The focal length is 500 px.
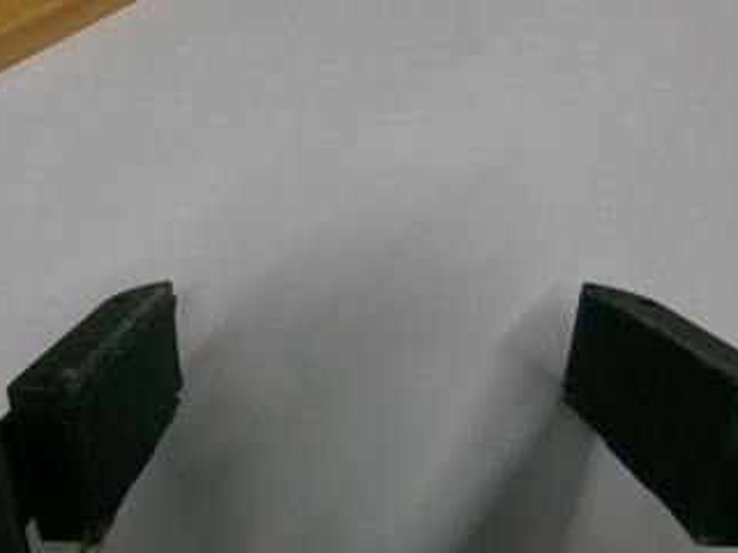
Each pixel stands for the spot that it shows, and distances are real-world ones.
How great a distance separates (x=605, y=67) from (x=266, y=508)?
0.159 metres

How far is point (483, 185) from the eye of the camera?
13.9cm

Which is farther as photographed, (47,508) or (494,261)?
(494,261)

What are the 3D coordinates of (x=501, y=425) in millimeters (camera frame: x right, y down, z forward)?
(28, 32, 110)

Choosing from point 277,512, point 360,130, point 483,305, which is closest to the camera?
point 277,512

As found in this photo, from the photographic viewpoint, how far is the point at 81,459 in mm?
61

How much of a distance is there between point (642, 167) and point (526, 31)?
0.060 metres

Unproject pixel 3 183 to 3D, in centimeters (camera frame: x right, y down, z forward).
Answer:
(-9.8, -2.5, 12.6)

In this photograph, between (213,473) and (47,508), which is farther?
(213,473)

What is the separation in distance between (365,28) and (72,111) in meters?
0.095

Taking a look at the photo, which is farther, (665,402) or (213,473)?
(213,473)

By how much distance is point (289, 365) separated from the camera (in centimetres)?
11.2

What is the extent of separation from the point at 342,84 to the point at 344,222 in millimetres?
50

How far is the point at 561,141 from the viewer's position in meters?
0.147

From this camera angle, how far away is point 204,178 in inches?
5.23

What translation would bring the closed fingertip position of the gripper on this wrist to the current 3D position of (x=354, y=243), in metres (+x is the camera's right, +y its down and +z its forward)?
(-0.005, -0.016, 0.014)

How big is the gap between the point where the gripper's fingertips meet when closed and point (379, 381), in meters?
0.016

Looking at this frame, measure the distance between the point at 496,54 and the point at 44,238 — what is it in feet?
0.469

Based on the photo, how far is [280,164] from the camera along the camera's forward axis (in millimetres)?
137

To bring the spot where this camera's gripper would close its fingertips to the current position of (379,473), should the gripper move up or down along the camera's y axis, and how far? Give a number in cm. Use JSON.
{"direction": "down", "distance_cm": 3.3}

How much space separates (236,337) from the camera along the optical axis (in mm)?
114

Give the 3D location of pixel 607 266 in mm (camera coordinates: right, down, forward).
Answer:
(59, -3, 130)

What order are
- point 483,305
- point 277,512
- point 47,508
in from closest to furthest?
1. point 47,508
2. point 277,512
3. point 483,305

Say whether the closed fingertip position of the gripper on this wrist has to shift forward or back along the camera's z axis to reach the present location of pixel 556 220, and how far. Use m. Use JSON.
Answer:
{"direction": "forward", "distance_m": 0.021}

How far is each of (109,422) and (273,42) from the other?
0.433ft

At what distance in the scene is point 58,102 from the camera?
140 millimetres

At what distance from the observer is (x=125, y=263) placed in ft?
0.393
